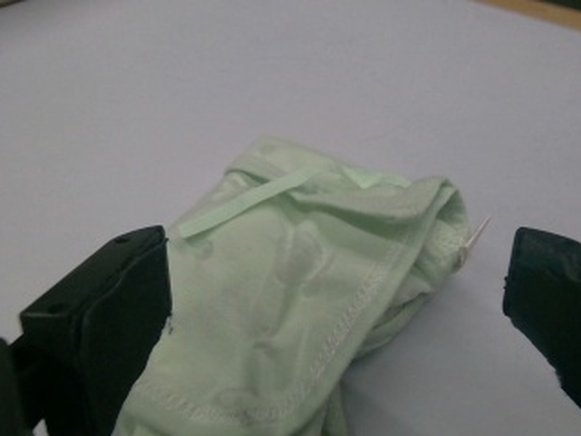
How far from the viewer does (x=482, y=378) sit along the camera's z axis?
0.136 meters

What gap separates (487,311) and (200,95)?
0.641ft

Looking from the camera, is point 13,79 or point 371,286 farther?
point 13,79

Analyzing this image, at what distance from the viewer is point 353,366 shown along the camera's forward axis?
0.454 ft

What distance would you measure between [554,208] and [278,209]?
140 millimetres

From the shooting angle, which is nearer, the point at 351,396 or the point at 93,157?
the point at 351,396

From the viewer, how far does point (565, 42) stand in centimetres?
29.9

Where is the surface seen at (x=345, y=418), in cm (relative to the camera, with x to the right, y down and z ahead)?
(1.8, 6.6, 12.7)

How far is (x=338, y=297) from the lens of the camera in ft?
0.401

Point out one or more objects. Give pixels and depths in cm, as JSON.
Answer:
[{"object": "cloth", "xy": [309, 300], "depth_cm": 12.4}]

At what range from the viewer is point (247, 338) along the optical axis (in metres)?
0.122

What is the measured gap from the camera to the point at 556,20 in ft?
1.086

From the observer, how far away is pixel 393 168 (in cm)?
20.3

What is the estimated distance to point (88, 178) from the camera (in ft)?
0.642

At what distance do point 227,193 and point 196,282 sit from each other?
4.3cm

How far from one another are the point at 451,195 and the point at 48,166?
191mm

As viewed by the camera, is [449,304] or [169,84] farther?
[169,84]

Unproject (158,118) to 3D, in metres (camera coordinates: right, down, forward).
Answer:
(-0.075, -0.056, 0.227)
